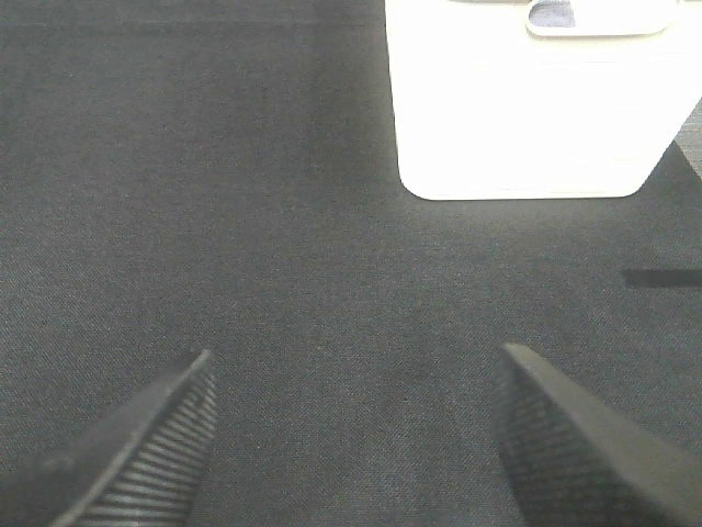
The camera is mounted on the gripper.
(1) Checking: how far is the point at x=695, y=85 from my camera right now? [centimeters]
Solution: Approximately 38.2 centimeters.
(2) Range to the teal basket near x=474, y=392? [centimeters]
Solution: I'd need a view that shows the teal basket, and this one doesn't.
(3) Find a white basket. Give the pixel, then the depth in centimeters.
Solution: x=527, y=98, 39.0 centimeters
